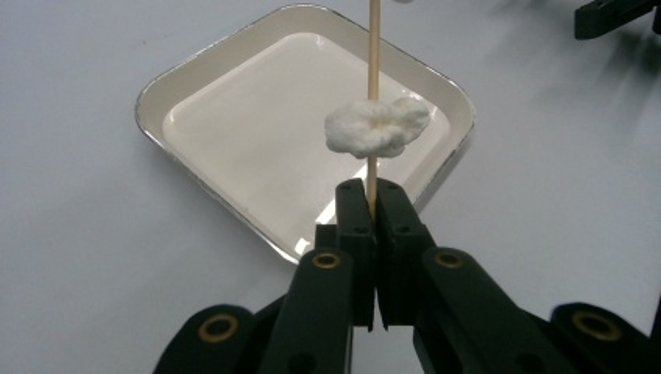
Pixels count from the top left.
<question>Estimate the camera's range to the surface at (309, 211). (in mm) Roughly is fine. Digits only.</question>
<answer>174</answer>
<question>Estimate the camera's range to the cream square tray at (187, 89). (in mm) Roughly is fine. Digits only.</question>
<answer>199</answer>
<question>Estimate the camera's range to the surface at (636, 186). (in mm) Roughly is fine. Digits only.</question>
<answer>207</answer>
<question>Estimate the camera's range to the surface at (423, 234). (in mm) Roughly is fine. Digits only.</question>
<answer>74</answer>
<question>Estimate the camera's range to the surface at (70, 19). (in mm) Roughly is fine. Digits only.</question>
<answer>228</answer>
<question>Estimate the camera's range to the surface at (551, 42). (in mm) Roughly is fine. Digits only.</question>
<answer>276</answer>
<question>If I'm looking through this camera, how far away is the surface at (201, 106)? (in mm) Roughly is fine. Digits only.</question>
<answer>200</answer>
